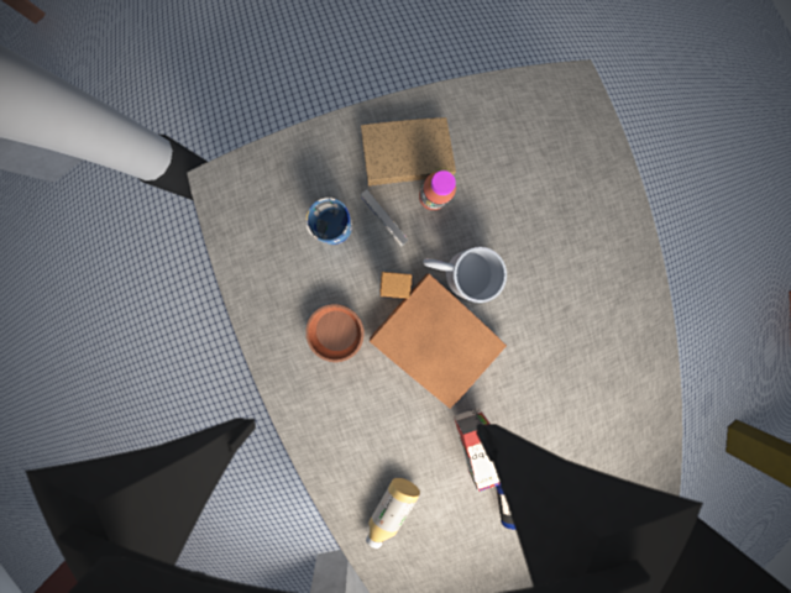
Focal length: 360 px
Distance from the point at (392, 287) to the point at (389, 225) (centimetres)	11.2
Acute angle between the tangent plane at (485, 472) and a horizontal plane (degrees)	0
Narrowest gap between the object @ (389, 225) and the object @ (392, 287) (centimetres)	4.0
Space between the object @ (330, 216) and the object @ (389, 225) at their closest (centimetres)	3.1
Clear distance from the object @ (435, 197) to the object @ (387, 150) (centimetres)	0.6
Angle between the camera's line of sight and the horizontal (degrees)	85
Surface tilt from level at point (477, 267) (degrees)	0
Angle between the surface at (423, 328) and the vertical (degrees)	90
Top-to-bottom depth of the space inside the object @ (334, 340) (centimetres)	2.4
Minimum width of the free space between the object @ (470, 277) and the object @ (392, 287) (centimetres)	2.8
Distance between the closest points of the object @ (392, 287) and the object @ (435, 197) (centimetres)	10.4
